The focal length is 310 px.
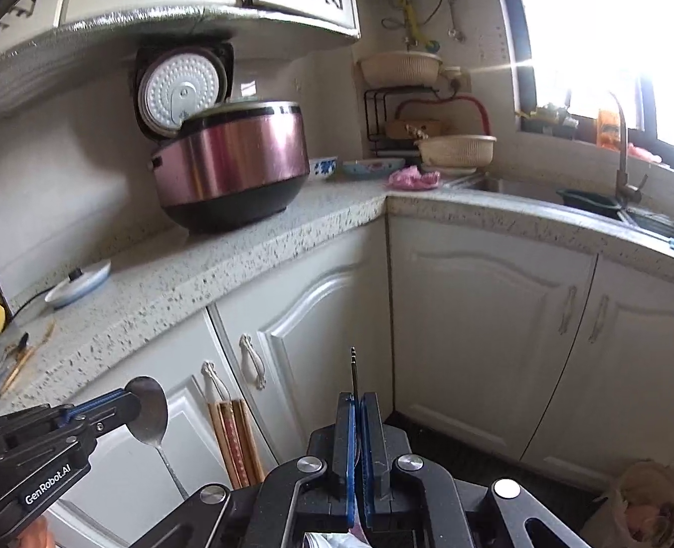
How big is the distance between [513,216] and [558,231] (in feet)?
0.281

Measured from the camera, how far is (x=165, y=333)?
0.339m

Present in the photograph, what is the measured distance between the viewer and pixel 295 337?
535 mm

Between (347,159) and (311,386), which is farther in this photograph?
(347,159)

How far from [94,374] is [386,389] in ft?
2.624

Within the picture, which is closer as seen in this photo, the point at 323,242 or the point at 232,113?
the point at 232,113

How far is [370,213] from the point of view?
604 mm

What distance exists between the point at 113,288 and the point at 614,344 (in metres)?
0.894

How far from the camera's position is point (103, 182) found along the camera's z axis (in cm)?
56.7

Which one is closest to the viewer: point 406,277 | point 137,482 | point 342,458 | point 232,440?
point 342,458

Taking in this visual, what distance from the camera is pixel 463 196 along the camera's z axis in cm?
57.3

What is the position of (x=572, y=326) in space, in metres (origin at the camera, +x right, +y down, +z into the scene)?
(0.469, 0.086, 0.481)

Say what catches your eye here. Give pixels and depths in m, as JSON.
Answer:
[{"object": "spoon", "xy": [149, 412], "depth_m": 0.169}]

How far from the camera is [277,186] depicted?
19.48 inches

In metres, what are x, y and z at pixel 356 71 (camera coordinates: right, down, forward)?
(0.059, -0.714, 0.913)

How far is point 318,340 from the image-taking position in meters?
0.587

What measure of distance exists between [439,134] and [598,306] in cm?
76.0

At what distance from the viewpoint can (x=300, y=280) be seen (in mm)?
519
